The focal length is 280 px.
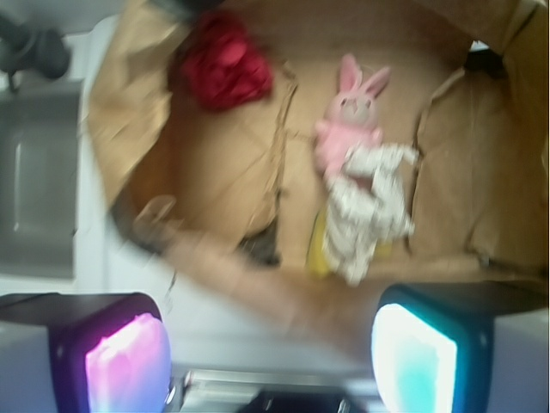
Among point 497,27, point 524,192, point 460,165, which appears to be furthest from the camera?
point 460,165

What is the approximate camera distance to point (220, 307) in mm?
226

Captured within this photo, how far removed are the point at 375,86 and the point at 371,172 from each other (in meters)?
0.092

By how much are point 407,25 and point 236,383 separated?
310 mm

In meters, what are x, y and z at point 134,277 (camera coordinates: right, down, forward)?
(-0.104, 0.055, 0.229)

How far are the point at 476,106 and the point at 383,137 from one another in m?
0.078

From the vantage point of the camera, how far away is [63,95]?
0.253m

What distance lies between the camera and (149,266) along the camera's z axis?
0.750 feet

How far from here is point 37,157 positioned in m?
0.307

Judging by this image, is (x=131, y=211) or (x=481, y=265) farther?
(x=481, y=265)

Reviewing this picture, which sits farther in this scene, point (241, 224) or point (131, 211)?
point (241, 224)

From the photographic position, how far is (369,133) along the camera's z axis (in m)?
0.191

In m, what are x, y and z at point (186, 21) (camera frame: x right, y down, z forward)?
(-0.034, -0.085, 0.123)

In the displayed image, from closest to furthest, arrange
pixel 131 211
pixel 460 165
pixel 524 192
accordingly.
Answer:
pixel 131 211 → pixel 524 192 → pixel 460 165

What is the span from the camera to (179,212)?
22.3 centimetres

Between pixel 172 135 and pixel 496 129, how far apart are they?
253 mm

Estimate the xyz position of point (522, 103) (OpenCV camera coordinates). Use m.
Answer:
(0.176, -0.072, 0.170)

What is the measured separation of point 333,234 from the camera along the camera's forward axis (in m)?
0.166

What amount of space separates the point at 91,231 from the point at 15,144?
188 mm

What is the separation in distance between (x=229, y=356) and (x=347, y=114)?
0.668 ft

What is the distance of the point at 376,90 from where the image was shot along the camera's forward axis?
0.211m

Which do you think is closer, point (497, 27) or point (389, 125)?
point (497, 27)

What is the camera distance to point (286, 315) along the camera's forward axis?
0.105m
